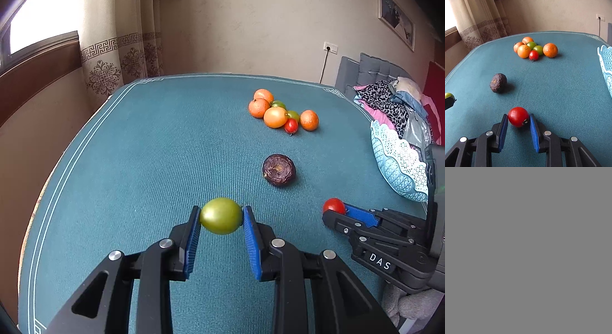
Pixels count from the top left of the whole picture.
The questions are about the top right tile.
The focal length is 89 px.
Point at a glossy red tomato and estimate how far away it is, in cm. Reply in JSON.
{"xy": [518, 117], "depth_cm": 10.9}
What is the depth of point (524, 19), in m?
1.001
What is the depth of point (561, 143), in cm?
6.4
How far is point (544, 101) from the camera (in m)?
0.139
